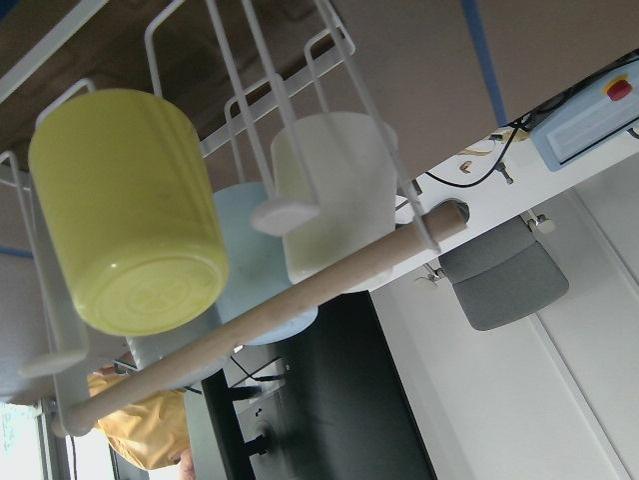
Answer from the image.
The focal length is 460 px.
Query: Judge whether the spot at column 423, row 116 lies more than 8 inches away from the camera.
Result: Yes.
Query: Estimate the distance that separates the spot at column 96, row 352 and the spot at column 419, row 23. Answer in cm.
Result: 60.1 centimeters.
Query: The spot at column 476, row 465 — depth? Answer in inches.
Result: 87.4 inches.
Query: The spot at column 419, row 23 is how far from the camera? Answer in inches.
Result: 12.7 inches.
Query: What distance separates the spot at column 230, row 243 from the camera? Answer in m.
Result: 0.265 meters.
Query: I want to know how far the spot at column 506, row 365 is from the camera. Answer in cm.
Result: 222.7 centimeters.
